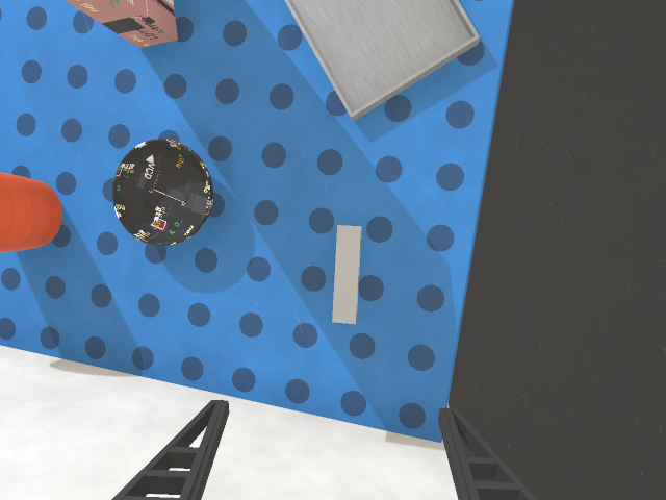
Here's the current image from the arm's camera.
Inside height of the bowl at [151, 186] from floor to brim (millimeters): 24
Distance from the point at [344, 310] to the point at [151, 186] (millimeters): 207
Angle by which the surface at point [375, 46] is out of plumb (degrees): 90
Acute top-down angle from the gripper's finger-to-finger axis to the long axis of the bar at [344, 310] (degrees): 89
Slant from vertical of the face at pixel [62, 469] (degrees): 0
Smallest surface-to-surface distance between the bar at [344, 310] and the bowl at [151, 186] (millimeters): 108
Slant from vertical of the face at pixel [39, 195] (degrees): 4
